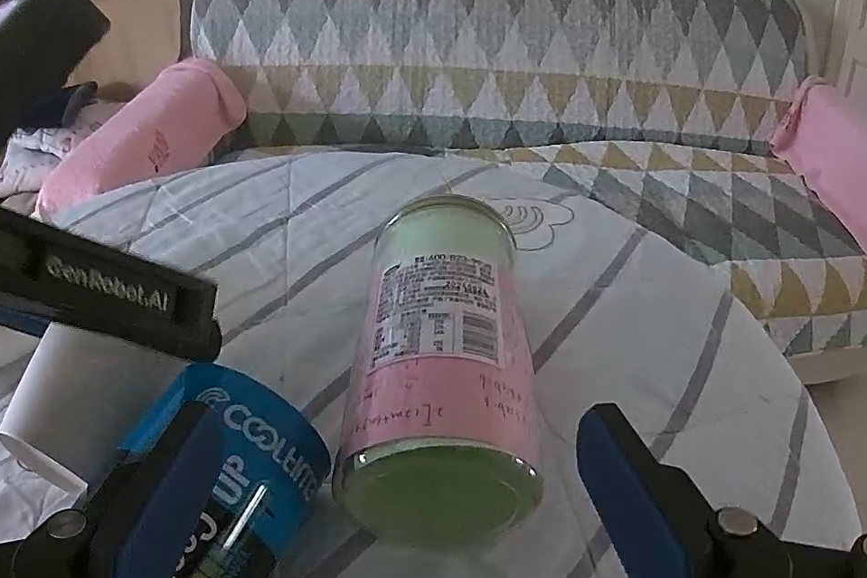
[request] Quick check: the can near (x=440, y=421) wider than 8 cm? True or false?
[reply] false
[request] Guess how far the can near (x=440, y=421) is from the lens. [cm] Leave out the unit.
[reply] 15.1
